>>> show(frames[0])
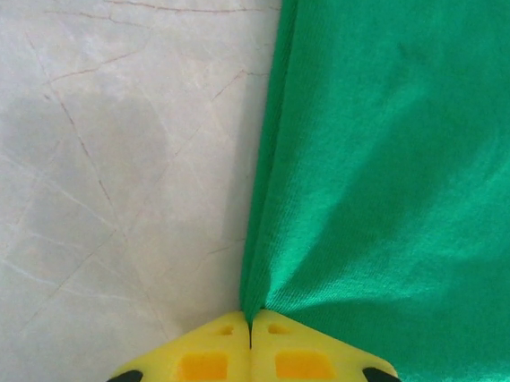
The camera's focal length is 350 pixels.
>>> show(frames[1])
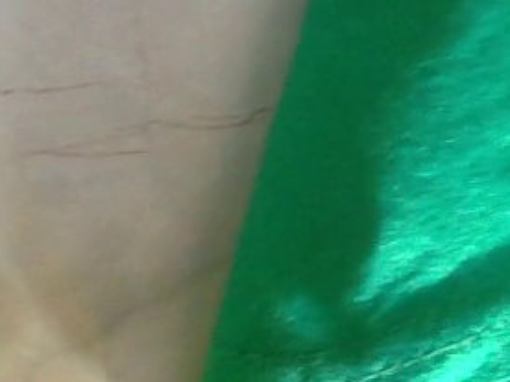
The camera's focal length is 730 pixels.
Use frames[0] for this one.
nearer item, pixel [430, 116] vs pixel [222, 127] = pixel [222, 127]
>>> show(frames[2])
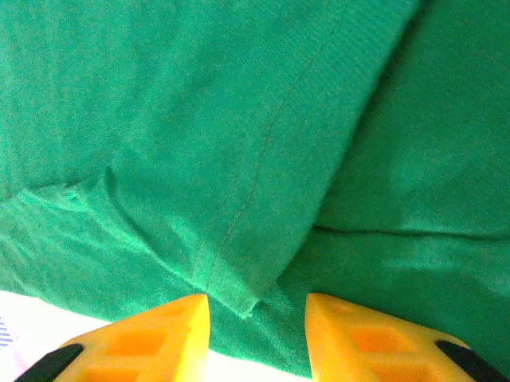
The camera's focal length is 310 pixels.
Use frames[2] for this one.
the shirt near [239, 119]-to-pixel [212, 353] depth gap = 54 mm
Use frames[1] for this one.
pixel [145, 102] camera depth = 75 mm
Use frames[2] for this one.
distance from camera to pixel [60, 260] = 214 mm
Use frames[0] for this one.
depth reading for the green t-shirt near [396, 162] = 103 mm
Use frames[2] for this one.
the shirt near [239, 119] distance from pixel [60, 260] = 194 mm
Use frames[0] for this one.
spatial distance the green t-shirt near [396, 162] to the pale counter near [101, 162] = 80 mm
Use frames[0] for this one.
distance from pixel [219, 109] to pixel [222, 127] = 4 mm
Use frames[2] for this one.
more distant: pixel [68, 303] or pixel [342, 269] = pixel [68, 303]
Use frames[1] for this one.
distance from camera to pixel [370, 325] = 98 mm
